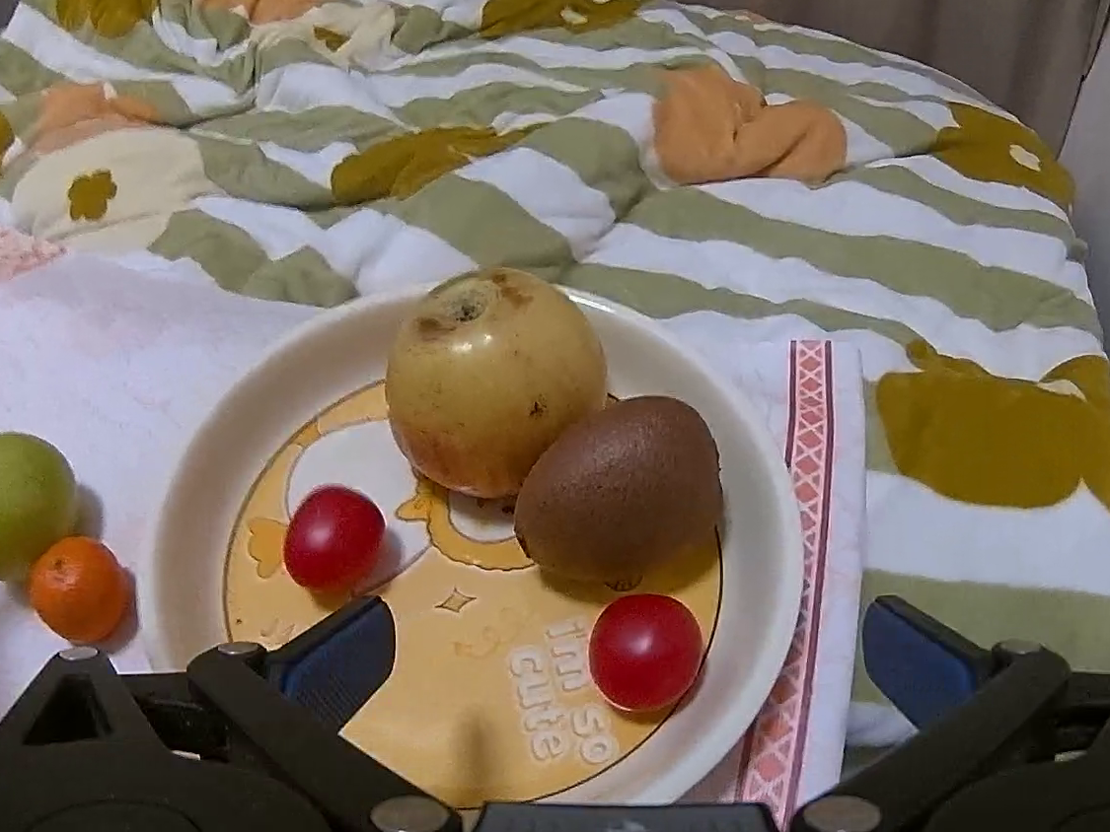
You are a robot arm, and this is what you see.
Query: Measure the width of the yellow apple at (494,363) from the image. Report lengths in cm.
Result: 7.0
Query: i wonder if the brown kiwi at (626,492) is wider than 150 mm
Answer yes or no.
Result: no
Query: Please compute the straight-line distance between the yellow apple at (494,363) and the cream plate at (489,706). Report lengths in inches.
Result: 3.9
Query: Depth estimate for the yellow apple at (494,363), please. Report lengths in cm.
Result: 20.7
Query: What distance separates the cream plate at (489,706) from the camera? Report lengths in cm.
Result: 20.1
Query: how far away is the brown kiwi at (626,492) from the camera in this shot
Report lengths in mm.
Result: 202
